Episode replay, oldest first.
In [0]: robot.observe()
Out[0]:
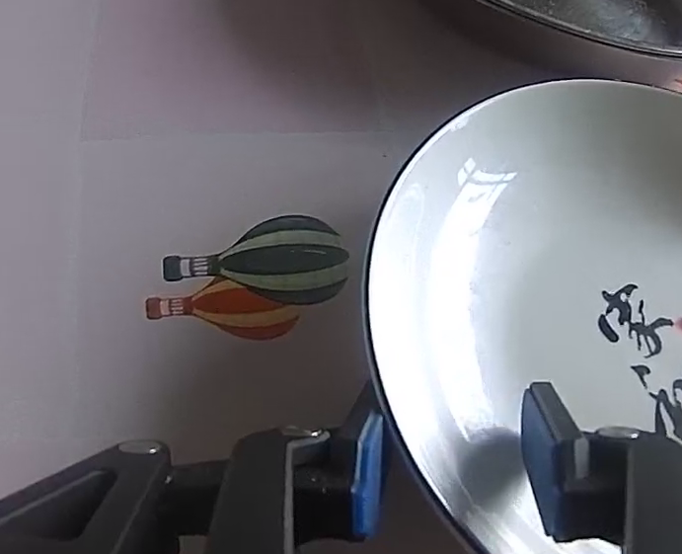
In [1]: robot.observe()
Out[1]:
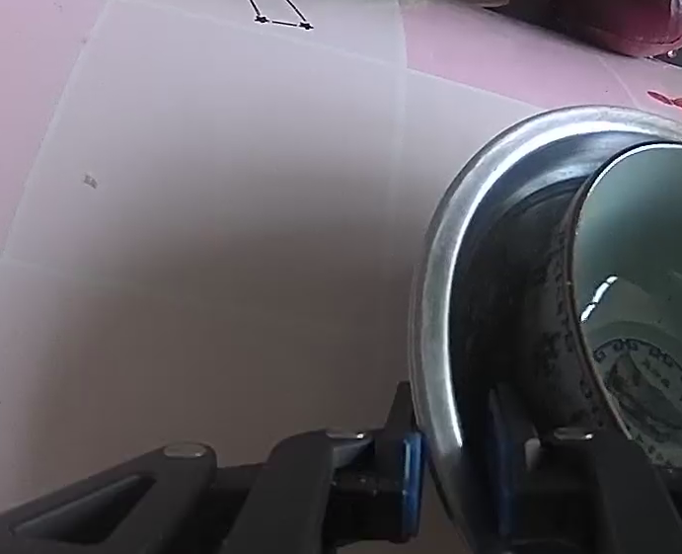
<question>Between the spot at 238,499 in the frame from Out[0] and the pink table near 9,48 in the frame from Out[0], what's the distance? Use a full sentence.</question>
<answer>In the real scene, the spot at 238,499 in the frame from Out[0] and the pink table near 9,48 in the frame from Out[0] are separated by 22.1 centimetres, point to point.</answer>
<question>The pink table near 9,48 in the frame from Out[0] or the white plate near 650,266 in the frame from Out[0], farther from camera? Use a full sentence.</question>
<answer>Between the pink table near 9,48 in the frame from Out[0] and the white plate near 650,266 in the frame from Out[0], the object deeper in the scene is the pink table.</answer>
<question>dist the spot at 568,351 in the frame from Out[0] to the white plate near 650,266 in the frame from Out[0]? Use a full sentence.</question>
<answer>Going straight from the spot at 568,351 in the frame from Out[0] to the white plate near 650,266 in the frame from Out[0] covers 4.3 centimetres.</answer>
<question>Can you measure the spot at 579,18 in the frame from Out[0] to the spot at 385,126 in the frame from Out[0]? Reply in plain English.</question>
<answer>Straight-line distance, the spot at 579,18 in the frame from Out[0] to the spot at 385,126 in the frame from Out[0]: 12.7 centimetres.</answer>
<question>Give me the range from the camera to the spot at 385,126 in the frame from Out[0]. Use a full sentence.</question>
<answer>The image puts the spot at 385,126 in the frame from Out[0] at a depth of 24.2 centimetres.</answer>
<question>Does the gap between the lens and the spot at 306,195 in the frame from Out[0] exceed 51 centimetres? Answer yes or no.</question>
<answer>No</answer>
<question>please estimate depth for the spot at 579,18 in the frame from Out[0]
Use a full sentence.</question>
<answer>The z-distance from the camera to the spot at 579,18 in the frame from Out[0] is 30.2 centimetres.</answer>
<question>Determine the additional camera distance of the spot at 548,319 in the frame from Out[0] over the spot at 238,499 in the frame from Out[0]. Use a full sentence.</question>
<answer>Taking the spot at 238,499 in the frame from Out[0] as the reference, the spot at 548,319 in the frame from Out[0] is farther away by 10.1 centimetres.</answer>
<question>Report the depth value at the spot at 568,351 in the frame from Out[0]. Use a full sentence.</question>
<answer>The distance between the lens and the spot at 568,351 in the frame from Out[0] is 18.2 centimetres.</answer>
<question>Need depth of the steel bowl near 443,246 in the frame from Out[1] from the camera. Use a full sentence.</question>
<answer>From the lens, the steel bowl near 443,246 in the frame from Out[1] is about 14.7 centimetres away.</answer>
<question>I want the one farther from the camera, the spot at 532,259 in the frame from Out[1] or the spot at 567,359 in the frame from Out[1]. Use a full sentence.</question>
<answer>Checking the spot at 532,259 in the frame from Out[1] against the spot at 567,359 in the frame from Out[1], the farther from the camera turns out to be the spot at 532,259 in the frame from Out[1].</answer>
